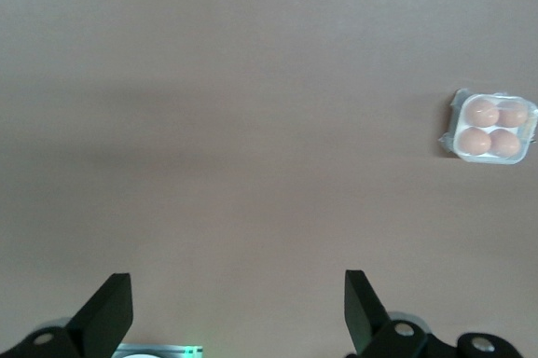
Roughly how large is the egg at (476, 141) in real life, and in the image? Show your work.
Real span ≈ 4.5 cm
Edges: (459, 137), (490, 145)
Span in pixels = sqrt((490 - 459)^2 + (145 - 137)^2) = 32 px
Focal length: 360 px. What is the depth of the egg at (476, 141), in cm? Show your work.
Distance from the camera = focal length * real span / span in pixels = 360 * 4.5 / 32 = 50.6 cm
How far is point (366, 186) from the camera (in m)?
0.600
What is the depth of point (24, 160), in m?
0.561
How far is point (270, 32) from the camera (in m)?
0.525
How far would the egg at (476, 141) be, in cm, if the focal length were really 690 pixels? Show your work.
Distance from the camera = focal length * real span / span in pixels = 690 * 4.5 / 32 = 97.0 cm
